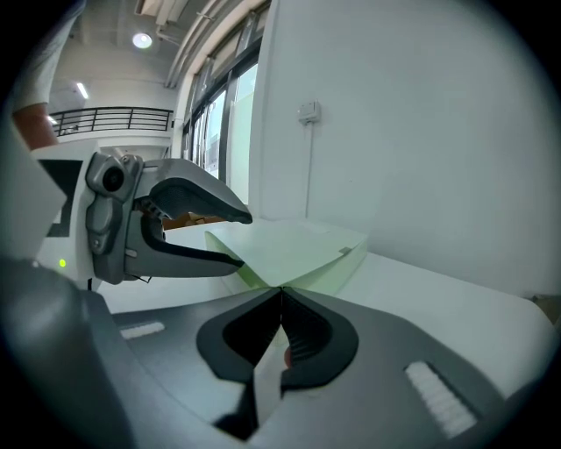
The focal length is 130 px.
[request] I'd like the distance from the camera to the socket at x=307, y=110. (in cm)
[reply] 43.6 cm
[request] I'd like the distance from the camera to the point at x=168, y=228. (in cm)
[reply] 72.5 cm
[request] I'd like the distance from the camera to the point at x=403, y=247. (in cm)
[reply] 32.9 cm
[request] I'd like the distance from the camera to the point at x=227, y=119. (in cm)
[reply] 133.5 cm
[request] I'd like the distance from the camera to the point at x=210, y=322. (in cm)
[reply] 5.0 cm
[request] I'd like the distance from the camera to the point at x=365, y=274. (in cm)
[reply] 23.8 cm
